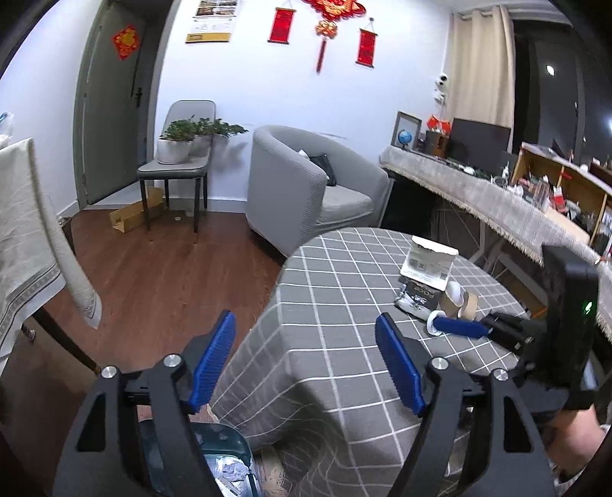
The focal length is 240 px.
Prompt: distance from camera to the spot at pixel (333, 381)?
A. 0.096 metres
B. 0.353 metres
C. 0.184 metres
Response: C

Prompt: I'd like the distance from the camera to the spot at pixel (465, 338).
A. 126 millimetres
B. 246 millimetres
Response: B

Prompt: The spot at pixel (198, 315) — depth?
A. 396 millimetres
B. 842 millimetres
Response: B

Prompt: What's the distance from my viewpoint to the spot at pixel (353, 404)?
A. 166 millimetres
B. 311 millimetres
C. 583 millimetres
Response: A

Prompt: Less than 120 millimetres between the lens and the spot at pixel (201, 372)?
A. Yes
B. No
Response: A

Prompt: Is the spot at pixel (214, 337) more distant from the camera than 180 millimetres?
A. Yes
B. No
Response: B

